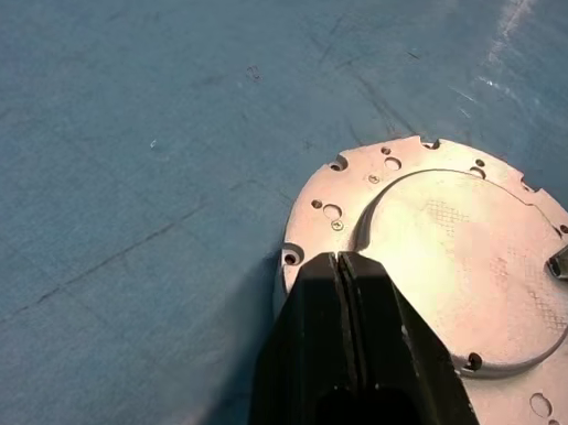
- depth to the surface at (516, 420): 100 millimetres
- the surface at (197, 307) range from camera: 131 millimetres
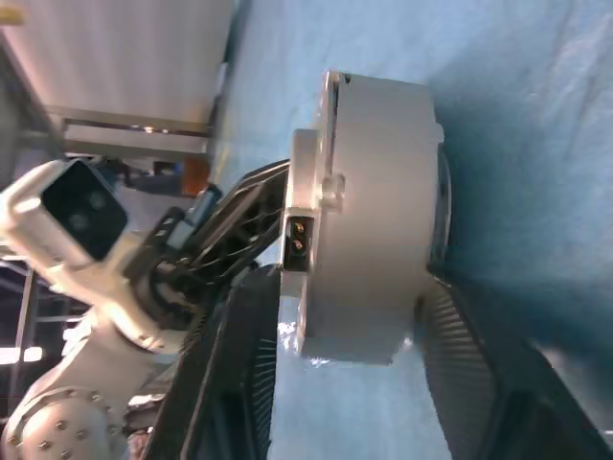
- depth to the surface at (326, 257): 87 millimetres
- the surface at (119, 204) range from camera: 201 millimetres
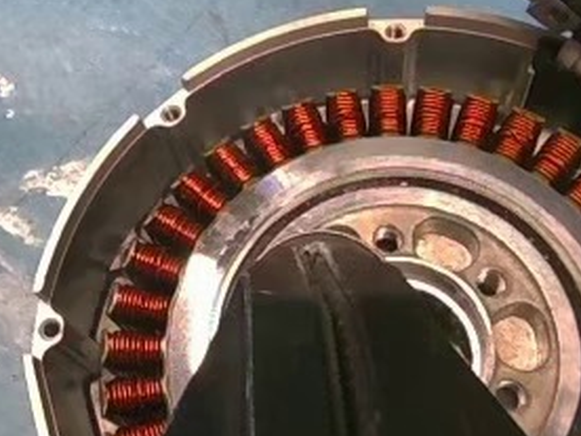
- depth to the surface at (550, 245): 116 millimetres
- the surface at (415, 57) range from camera: 128 millimetres
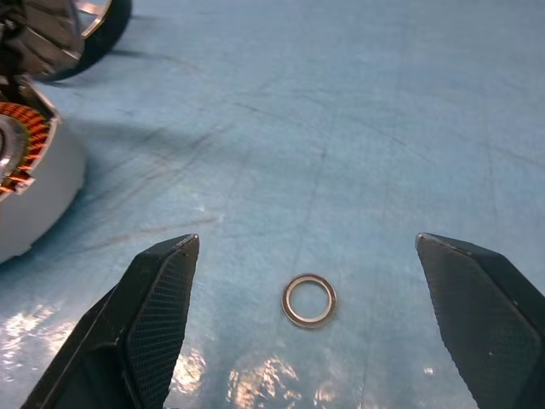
- depth to the surface at (99, 210): 205 millimetres
- the surface at (252, 80) range from camera: 288 millimetres
